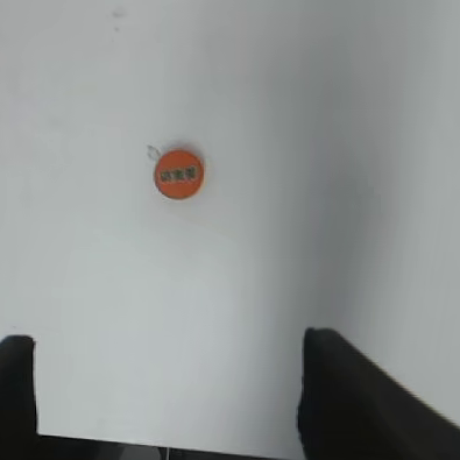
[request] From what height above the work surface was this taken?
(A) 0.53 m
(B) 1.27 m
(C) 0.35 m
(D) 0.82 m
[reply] (C)
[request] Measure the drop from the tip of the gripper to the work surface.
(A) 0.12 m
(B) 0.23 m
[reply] (B)
